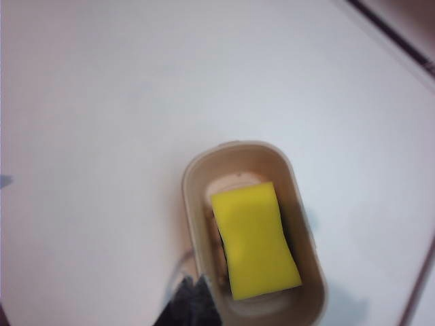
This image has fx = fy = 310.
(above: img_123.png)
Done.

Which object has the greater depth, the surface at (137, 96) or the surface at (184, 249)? The surface at (137, 96)
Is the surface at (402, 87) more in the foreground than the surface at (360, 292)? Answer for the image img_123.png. No
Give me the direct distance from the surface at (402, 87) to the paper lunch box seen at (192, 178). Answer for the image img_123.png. 28.1 cm
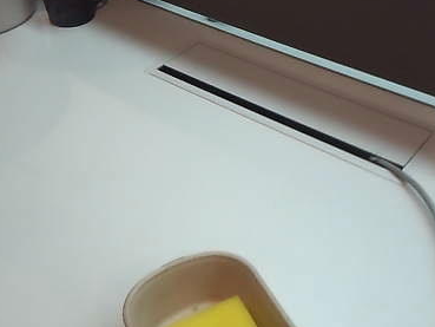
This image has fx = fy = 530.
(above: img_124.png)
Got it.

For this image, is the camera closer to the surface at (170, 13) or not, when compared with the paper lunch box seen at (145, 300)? No
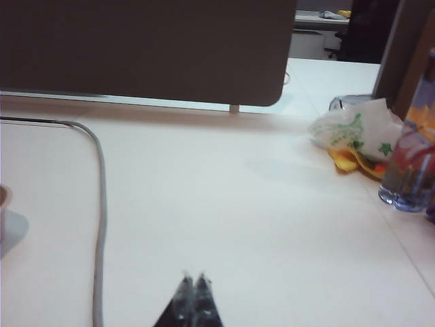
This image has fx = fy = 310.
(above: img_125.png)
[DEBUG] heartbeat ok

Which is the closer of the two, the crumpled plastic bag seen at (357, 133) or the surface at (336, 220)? The surface at (336, 220)
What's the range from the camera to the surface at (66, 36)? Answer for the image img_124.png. 87.0 cm
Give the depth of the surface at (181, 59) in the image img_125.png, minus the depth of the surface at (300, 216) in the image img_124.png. 8.4 cm
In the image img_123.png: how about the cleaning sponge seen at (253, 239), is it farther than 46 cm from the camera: No
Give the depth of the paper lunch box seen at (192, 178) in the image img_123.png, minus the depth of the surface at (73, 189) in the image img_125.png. -9.2 cm
